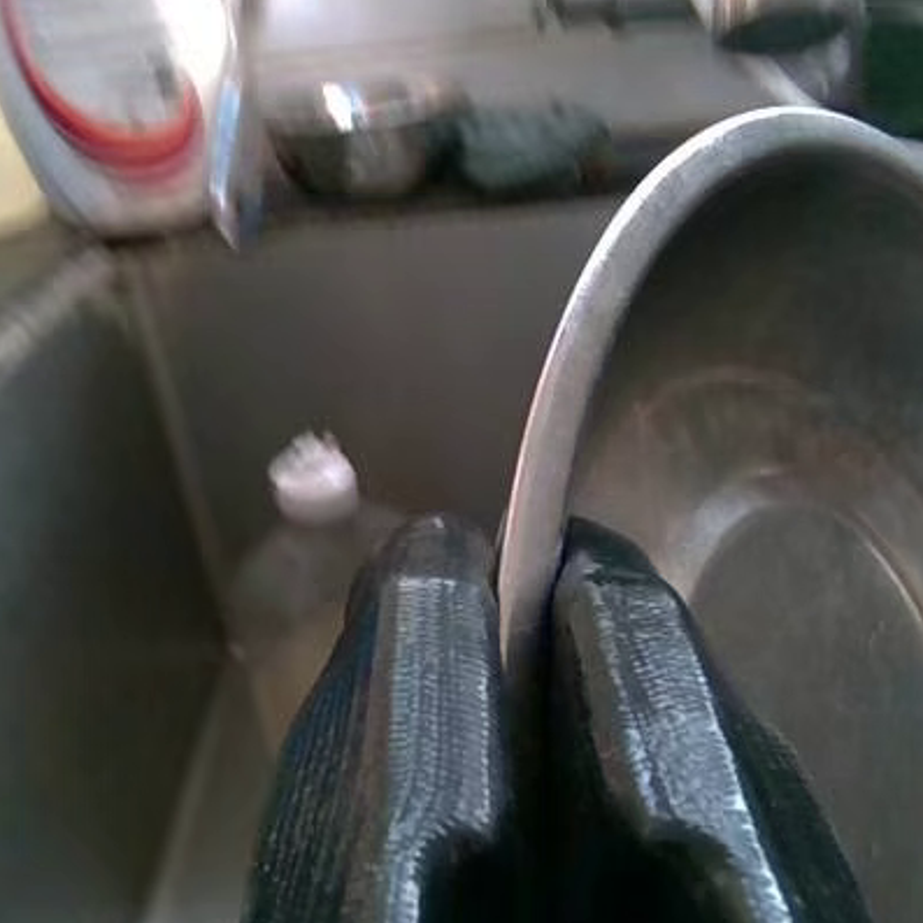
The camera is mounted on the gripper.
How far is the small steel bowl near (x=361, y=140) from where the picture was taken?
=> 36.1 centimeters.
What width must the gripper clear to close on the small steel bowl near (x=361, y=140)?
=> 7.2 centimeters.
